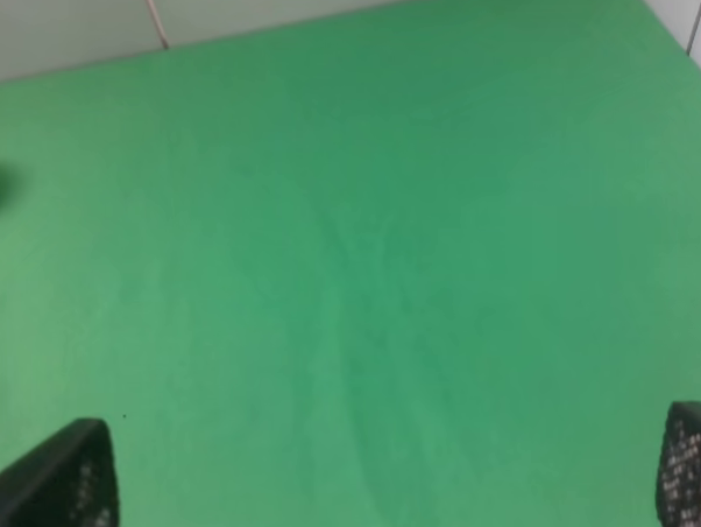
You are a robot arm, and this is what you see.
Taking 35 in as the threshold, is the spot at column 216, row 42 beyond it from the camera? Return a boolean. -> false
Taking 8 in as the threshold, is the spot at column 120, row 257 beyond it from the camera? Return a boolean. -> true
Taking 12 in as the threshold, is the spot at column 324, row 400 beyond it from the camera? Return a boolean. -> true
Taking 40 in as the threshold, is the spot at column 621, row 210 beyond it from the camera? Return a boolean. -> false
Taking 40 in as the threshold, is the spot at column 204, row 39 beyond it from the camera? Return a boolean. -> false
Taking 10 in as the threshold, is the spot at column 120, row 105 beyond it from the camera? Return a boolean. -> true
